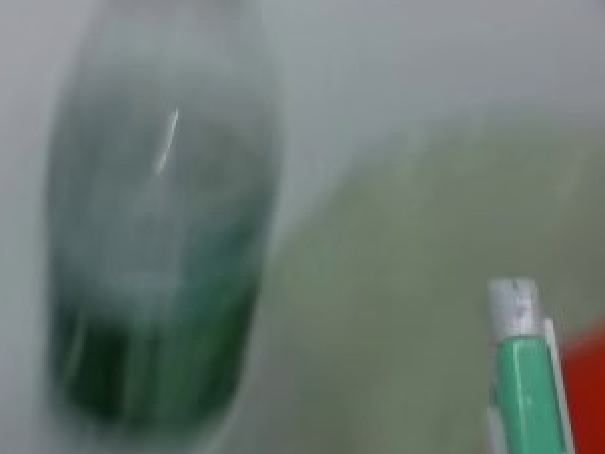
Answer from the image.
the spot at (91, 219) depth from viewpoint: 29 cm
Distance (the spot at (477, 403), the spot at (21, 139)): 19 cm
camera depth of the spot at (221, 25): 27 cm
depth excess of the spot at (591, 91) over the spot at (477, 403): 13 cm
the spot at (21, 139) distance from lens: 45 cm
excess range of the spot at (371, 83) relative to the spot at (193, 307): 20 cm
